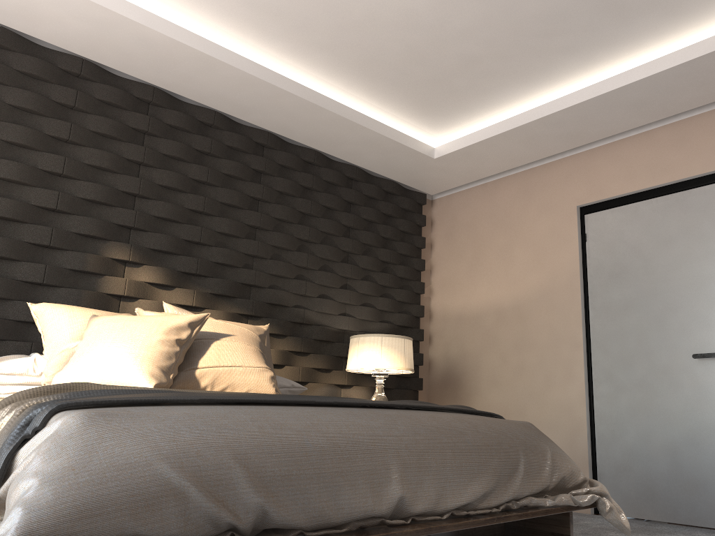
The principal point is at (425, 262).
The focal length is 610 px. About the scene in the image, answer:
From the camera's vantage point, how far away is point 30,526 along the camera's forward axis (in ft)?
3.62

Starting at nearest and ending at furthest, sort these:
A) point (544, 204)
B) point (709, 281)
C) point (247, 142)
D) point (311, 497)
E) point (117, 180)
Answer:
1. point (311, 497)
2. point (117, 180)
3. point (709, 281)
4. point (247, 142)
5. point (544, 204)

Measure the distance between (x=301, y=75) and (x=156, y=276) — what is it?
1534mm

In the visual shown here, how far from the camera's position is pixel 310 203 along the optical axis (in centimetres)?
445

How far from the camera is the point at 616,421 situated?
399cm

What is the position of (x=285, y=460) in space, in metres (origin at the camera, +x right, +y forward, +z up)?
(-0.35, 1.52, -0.49)

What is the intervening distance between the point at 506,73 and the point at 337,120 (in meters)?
1.15

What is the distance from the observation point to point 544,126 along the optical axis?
4152 mm

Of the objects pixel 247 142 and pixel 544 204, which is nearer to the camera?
pixel 247 142

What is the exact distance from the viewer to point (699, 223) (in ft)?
12.6

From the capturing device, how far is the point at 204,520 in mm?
1345

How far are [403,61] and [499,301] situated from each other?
6.52ft

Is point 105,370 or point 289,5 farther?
point 289,5

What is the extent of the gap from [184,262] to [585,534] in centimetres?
273

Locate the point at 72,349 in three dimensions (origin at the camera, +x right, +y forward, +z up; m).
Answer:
(-1.47, 2.57, -0.37)

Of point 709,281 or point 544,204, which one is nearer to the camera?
point 709,281

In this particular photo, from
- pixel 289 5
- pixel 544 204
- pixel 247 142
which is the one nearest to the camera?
pixel 289 5

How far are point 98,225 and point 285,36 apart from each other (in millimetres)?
1488

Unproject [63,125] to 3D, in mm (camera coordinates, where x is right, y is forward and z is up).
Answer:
(-1954, 3318, 735)

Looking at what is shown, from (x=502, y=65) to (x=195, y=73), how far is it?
6.02 feet

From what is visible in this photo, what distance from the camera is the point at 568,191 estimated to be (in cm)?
454

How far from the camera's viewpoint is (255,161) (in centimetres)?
418

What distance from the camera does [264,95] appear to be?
3829 millimetres
